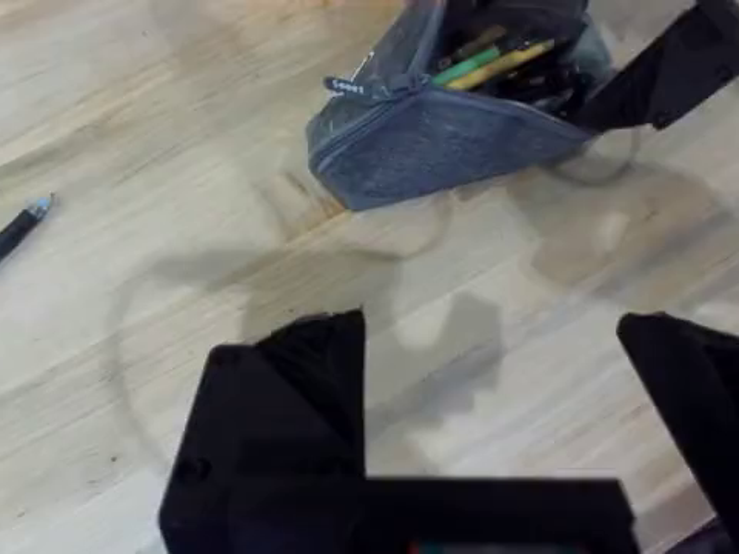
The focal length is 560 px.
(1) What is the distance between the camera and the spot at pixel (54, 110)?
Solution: 38.7 cm.
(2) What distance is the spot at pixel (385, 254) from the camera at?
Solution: 41.9 cm.
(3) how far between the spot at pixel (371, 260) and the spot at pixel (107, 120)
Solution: 21.1 cm.
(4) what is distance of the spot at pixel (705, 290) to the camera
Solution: 46.0 cm.
